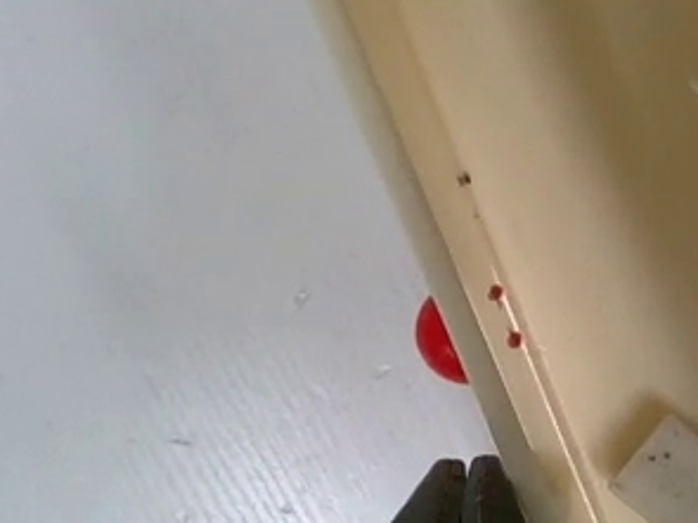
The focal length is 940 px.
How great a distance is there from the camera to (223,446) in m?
0.220

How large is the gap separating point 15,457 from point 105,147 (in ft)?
0.250

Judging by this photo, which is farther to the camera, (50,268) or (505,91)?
(50,268)

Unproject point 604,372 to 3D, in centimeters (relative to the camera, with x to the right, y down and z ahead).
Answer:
(5.6, 2.4, 19.9)

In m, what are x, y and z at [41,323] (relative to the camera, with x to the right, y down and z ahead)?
(-0.069, 0.015, 0.225)

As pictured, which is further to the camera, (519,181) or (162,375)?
(162,375)

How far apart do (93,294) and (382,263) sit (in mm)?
66

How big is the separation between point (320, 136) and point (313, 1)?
0.027m

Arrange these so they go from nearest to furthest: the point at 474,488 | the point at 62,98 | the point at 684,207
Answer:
the point at 474,488, the point at 684,207, the point at 62,98

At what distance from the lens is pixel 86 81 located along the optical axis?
216mm

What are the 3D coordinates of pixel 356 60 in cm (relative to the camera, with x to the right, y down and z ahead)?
(0.2, -4.2, 20.3)

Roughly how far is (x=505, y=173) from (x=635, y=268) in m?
0.034

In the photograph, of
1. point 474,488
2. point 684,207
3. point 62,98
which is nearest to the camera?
point 474,488

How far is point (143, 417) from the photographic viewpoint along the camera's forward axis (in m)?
0.223

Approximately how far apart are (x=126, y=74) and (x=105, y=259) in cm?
4.0

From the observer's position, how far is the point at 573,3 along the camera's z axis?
19.3 cm

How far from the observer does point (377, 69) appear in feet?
0.665

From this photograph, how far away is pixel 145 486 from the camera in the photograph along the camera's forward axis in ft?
0.739

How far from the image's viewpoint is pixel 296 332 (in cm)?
21.4

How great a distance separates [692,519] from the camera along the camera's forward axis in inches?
7.19

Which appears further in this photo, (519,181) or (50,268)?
(50,268)

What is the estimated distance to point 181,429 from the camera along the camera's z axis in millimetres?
222

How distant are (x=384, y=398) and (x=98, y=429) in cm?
6.8
